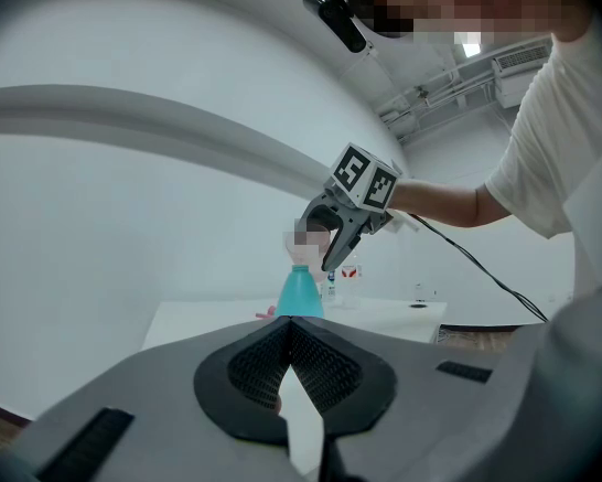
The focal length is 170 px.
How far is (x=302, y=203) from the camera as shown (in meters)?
1.01

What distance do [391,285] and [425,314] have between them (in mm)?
1499

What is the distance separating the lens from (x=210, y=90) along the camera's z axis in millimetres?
535

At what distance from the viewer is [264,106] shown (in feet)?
2.38

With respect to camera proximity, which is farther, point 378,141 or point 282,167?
point 378,141

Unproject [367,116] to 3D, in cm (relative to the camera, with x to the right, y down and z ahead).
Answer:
(88.5, -160.2, 178.1)

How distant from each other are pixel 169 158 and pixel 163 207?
23.2 centimetres

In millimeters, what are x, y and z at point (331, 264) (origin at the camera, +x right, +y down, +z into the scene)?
(48, 37, 262)

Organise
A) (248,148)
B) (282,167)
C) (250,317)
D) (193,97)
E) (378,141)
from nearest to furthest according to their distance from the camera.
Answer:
1. (250,317)
2. (193,97)
3. (248,148)
4. (282,167)
5. (378,141)

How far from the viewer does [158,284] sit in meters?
0.49

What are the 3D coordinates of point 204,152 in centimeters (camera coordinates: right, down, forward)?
(-45.4, -42.0, 65.9)

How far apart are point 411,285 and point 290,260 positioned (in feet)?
7.04

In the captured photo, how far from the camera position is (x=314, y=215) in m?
0.29

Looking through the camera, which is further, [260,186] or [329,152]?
[329,152]

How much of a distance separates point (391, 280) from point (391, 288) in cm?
8.6

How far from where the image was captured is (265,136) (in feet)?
2.32

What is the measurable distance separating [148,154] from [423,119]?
3722 mm

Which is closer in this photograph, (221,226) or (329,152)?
(221,226)

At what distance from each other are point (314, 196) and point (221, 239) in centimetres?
67.2

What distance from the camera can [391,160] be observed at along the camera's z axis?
1.99m

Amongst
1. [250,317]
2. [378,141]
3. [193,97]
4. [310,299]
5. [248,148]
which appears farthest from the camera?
[378,141]

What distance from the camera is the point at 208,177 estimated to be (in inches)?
26.22

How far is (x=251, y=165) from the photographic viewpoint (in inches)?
32.22
